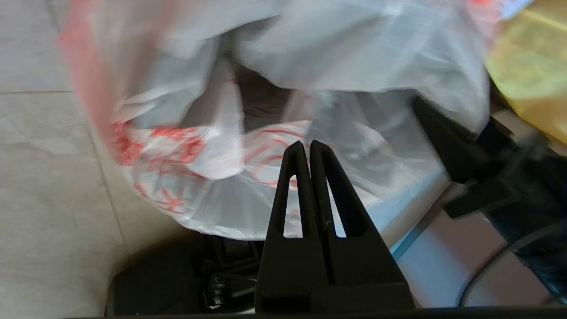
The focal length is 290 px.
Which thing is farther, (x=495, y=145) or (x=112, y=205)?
(x=112, y=205)

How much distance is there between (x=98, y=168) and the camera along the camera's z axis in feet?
1.547

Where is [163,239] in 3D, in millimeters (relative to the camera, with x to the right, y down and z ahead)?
(-268, 172, 648)

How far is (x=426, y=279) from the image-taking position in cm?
127.6

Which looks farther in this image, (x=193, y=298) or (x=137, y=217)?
(x=137, y=217)

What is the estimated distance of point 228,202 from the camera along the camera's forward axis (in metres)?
0.230

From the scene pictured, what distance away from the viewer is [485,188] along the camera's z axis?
17.8 cm

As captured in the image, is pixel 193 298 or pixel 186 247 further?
pixel 186 247

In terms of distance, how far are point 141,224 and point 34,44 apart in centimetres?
37.3

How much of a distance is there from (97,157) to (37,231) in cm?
19.8

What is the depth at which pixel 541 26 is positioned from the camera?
19.48 inches

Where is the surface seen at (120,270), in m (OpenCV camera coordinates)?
(-0.373, 0.248, 0.662)

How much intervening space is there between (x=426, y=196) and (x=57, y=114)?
116.3 cm

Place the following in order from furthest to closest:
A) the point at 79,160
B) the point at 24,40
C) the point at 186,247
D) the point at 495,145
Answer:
the point at 186,247, the point at 79,160, the point at 24,40, the point at 495,145

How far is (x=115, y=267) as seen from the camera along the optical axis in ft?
2.127

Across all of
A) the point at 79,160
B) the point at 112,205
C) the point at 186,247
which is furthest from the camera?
the point at 186,247

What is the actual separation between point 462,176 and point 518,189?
1.67 inches

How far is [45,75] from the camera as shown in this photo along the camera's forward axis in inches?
14.09

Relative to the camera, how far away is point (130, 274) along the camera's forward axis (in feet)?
1.971

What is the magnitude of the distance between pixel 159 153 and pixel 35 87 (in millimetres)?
322

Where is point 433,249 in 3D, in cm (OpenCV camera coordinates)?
(67.8, 38.3, 126.3)

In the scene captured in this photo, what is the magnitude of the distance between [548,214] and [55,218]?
2.150 ft

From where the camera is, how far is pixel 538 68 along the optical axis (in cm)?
52.5
